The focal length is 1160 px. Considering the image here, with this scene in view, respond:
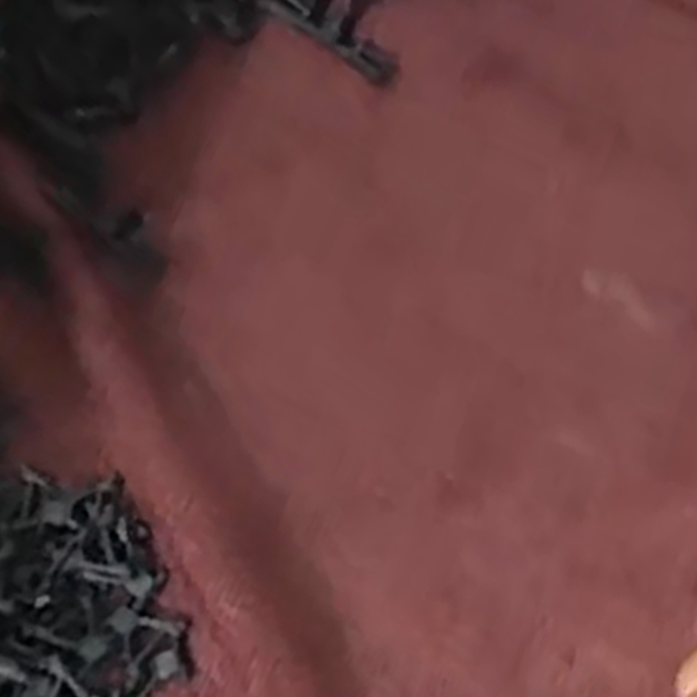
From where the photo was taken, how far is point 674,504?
1.020 feet

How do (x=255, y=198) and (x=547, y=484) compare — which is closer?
(x=547, y=484)

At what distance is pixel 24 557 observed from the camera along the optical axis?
13.08 inches

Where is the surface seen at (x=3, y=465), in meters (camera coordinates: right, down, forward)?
(-0.095, 0.032, 0.346)

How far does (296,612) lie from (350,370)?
0.071 m

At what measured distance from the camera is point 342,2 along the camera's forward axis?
1.248ft

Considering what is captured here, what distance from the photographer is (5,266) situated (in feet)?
1.199

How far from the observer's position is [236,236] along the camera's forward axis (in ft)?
1.193

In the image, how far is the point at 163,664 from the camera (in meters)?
0.320

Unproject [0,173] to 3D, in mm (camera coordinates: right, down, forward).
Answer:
(-105, -55, 373)

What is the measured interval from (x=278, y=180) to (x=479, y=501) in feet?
0.395

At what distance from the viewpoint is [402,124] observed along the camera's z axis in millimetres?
364

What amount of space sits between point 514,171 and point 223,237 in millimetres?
92

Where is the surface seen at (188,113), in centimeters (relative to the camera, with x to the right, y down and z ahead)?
(-5.0, -7.6, 38.0)

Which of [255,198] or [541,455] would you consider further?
[255,198]

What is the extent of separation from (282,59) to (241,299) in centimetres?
8.4

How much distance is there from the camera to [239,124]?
0.377 metres

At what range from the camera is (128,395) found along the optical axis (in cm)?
33.9

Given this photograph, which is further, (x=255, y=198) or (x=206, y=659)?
(x=255, y=198)

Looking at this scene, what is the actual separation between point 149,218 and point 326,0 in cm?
9.3

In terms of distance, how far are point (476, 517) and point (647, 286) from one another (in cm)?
8.4
